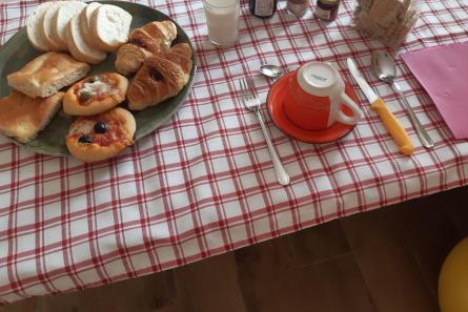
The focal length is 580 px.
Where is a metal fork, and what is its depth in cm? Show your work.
Pixel: (256, 109)
Edge pixels: (242, 78), (285, 184)
Apparent span = sqrt((285 - 242)^2 + (184 - 78)^2) = 114 px
Physical span: about 17.3 cm
Depth = focal length * physical span / apparent span = 580 * 17.3 / 114 = 88.0 cm
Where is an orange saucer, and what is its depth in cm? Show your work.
Pixel: (293, 128)
Edge pixels: (266, 100), (347, 133)
Apparent span = sqrt((347 - 266)^2 + (133 - 100)^2) = 87 px
Physical span: about 12.7 cm
Depth = focal length * physical span / apparent span = 580 * 12.7 / 87 = 84.7 cm
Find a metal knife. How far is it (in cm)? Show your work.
Pixel: (383, 111)
Edge pixels: (347, 59), (411, 153)
Apparent span = sqrt((411 - 347)^2 + (153 - 59)^2) = 114 px
Physical span: about 16.8 cm
Depth = focal length * physical span / apparent span = 580 * 16.8 / 114 = 85.5 cm
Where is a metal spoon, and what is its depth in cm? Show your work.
Pixel: (388, 77)
Edge pixels: (375, 52), (430, 147)
Apparent span = sqrt((430 - 375)^2 + (147 - 52)^2) = 110 px
Physical span: about 17.5 cm
Depth = focal length * physical span / apparent span = 580 * 17.5 / 110 = 92.3 cm
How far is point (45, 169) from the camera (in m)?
0.796
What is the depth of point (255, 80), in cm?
90.5
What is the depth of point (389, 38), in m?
0.954
